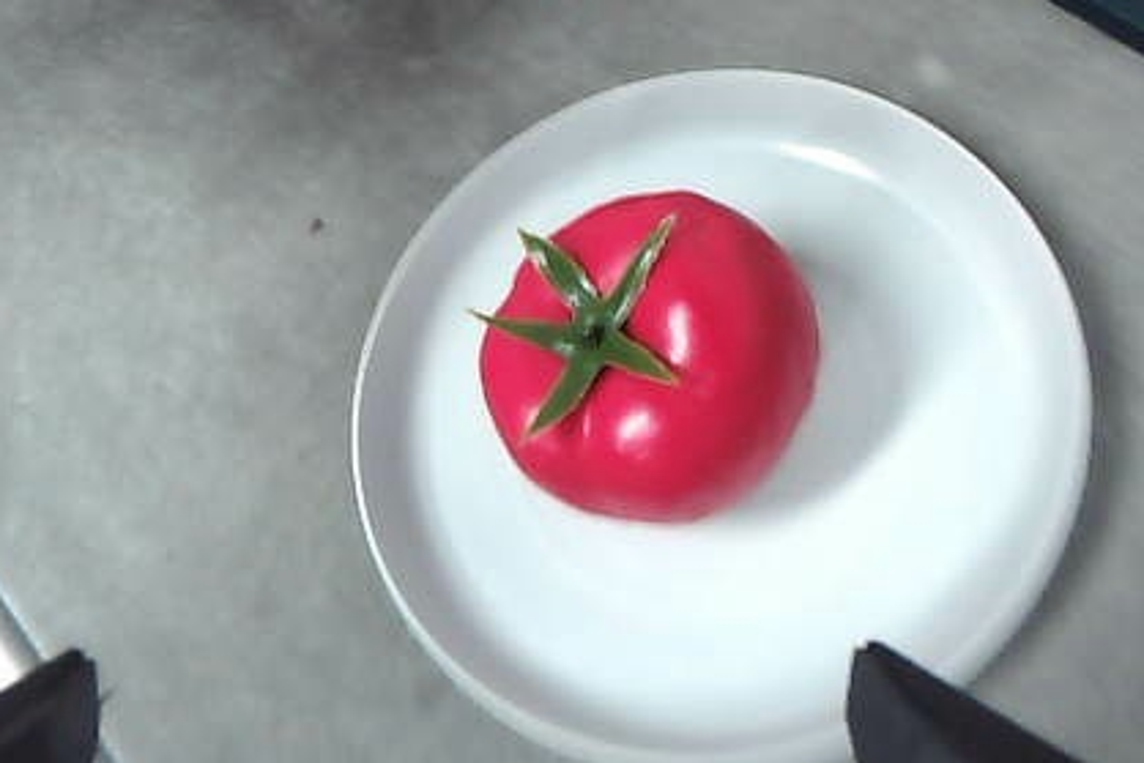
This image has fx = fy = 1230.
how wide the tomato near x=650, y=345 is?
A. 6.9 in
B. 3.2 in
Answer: B
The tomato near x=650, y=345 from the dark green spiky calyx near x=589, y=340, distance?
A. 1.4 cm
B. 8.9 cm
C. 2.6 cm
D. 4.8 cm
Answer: A
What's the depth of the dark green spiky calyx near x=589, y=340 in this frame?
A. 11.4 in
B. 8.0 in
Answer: A
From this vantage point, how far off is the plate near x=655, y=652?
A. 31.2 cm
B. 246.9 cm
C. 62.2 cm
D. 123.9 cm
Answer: A
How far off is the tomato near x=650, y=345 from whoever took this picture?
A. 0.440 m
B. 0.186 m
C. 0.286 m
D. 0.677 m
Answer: C
